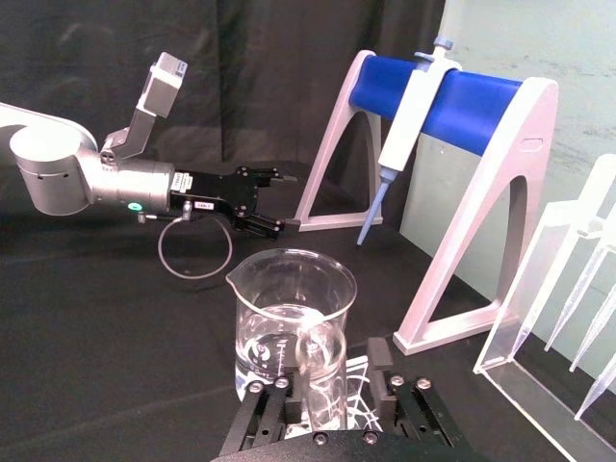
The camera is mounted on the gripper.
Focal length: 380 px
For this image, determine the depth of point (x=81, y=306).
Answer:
40.7 cm, roughly.
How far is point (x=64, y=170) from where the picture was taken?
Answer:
37.8 cm.
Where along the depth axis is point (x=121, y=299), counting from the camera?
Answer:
I'd estimate 42.2 cm.
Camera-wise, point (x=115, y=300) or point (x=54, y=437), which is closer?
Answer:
Point (x=54, y=437), it seems.
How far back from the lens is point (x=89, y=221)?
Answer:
55.9 cm or so.
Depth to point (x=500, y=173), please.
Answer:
Estimated at 32.3 cm.
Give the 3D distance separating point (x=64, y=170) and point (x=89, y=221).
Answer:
It's about 20.3 cm.
